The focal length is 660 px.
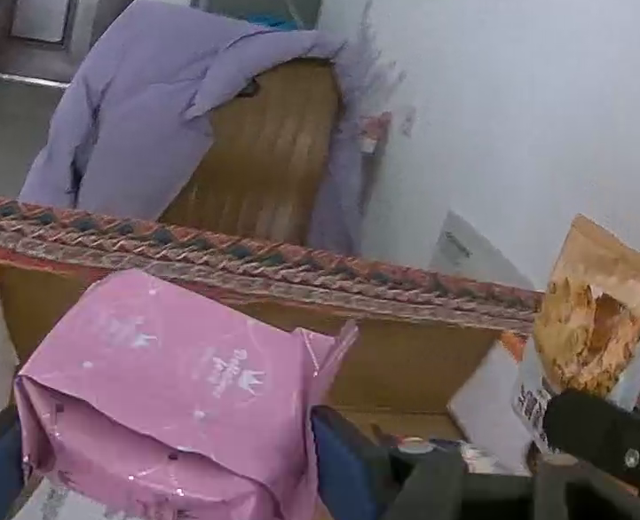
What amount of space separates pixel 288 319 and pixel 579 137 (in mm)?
1063

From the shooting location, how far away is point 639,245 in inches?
42.03

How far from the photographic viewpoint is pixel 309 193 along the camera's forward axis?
1.214m

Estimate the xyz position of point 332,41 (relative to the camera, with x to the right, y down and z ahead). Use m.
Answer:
(0.032, -0.387, 1.143)

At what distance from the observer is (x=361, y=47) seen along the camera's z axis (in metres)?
2.411

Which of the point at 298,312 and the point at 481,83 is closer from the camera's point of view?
the point at 298,312

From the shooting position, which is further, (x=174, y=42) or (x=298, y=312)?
(x=174, y=42)

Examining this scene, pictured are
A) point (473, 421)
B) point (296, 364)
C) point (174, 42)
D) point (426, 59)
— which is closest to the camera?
point (296, 364)

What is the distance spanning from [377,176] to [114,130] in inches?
46.45

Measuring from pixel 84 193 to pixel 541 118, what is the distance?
96.0cm

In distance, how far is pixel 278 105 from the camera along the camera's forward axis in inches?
45.46

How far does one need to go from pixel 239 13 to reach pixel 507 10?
1.681 metres

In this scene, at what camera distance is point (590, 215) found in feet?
3.920

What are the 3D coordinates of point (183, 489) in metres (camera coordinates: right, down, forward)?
(-0.027, 0.048, 0.129)

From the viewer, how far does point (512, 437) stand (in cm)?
39.6

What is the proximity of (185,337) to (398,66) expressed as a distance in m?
2.073

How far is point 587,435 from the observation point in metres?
0.178

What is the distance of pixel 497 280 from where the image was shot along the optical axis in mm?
1441

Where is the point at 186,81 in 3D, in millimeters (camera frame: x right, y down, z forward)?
(-222, -309, 1098)

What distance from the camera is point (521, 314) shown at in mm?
686

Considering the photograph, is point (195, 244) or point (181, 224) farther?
point (181, 224)

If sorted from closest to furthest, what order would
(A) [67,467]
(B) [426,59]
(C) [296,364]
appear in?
(A) [67,467] → (C) [296,364] → (B) [426,59]

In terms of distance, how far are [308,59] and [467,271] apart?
26.00 inches
